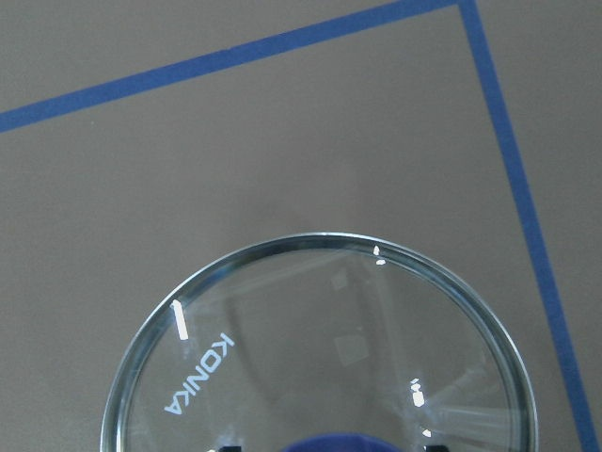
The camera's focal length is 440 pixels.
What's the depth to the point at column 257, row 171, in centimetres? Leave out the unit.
24.0
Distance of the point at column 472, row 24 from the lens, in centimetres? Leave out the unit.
24.0
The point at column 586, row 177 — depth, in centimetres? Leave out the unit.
24.5
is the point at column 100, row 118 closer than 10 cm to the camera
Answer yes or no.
no
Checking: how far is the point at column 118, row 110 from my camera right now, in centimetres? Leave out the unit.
23.6
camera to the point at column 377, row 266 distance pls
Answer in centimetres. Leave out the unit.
21.9
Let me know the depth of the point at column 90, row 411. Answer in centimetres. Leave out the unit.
24.3
